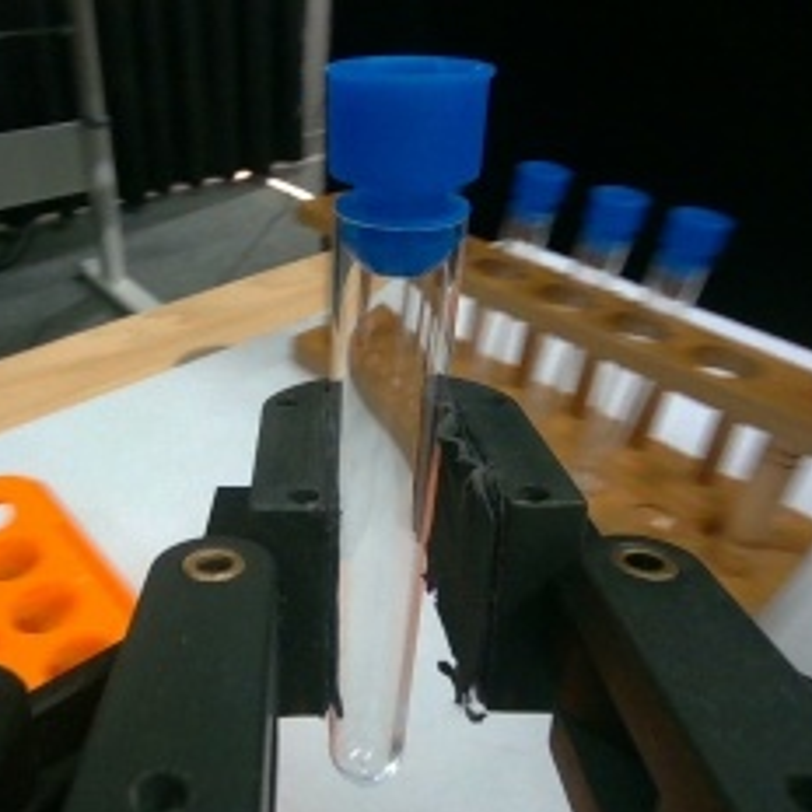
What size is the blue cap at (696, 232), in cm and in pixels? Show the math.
Physical span ~ 1.9 cm
Edges: (696, 208), (696, 267)
Span in the image = 267 - 208 = 59 px
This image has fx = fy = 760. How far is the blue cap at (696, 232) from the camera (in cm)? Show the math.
Distance from the camera = focal length * physical span / span in the image = 760 * 1.9 / 59 = 24.5 cm
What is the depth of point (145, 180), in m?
2.33
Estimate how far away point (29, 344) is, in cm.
163.7
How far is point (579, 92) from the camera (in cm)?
99.9
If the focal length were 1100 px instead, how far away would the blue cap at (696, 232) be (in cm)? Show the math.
Distance from the camera = focal length * physical span / span in the image = 1100 * 1.9 / 59 = 35.4 cm
